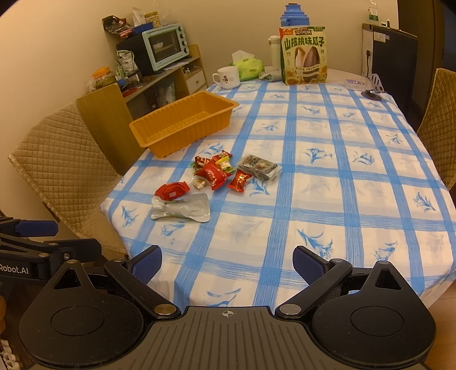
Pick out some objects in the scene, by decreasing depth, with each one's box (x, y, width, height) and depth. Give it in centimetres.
1. toaster oven: [116, 24, 73, 51], 107.1 cm
2. wooden cabinet: [76, 45, 131, 130], 96.0 cm
3. green tissue pack: [233, 58, 31, 23], 82.0 cm
4. white thermos bottle: [268, 35, 13, 35], 79.3 cm
5. beige quilted chair: [9, 103, 116, 156], 76.7 cm
6. white mug: [212, 66, 28, 23], 75.7 cm
7. orange plastic basket: [129, 91, 110, 67], 63.7 cm
8. red snack packet: [195, 156, 16, 12], 43.9 cm
9. clear plastic snack packet: [191, 178, 16, 13], 41.6 cm
10. red snack packet: [194, 160, 35, 30], 40.4 cm
11. red snack packet: [154, 182, 36, 19], 40.3 cm
12. red snack packet: [227, 169, 25, 23], 39.3 cm
13. clear plastic snack packet: [238, 154, 44, 28], 39.0 cm
14. clear plastic snack packet: [151, 193, 59, 29], 37.2 cm

